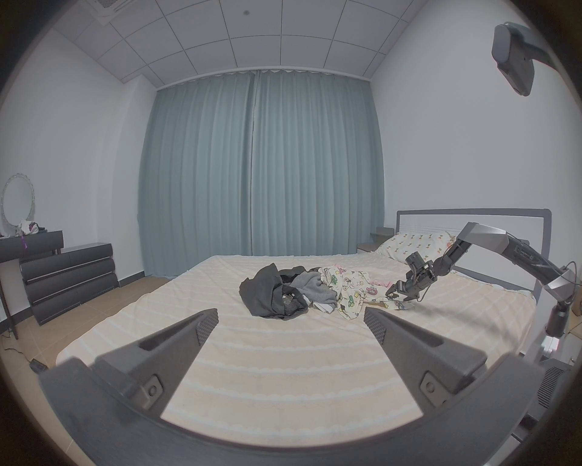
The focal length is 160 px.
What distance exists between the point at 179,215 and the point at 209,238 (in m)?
0.49

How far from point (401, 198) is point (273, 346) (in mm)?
1840

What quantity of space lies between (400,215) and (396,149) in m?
0.78

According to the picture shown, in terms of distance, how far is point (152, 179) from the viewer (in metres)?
1.62

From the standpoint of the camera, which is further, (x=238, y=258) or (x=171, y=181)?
(x=171, y=181)

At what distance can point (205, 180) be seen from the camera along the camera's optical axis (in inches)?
65.95

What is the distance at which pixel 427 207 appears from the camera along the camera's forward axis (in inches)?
44.79

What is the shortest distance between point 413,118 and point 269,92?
174.5cm

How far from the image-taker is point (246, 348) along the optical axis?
0.37 metres

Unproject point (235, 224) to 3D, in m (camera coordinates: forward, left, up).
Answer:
(1.739, 0.623, 0.095)

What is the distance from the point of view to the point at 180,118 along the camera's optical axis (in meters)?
1.56

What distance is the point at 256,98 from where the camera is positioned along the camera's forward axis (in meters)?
1.61

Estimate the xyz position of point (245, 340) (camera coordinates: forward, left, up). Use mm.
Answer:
(406, 135, -323)

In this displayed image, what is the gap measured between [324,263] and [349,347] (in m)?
0.86

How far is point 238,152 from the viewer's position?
1.67 metres

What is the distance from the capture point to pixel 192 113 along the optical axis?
1.57m

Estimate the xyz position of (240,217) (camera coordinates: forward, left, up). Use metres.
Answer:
(1.732, 0.563, 0.167)

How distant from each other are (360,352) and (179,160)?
2.39 metres

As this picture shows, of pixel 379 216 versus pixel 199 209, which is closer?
pixel 199 209

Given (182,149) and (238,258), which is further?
(182,149)

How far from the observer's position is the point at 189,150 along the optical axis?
5.323 feet
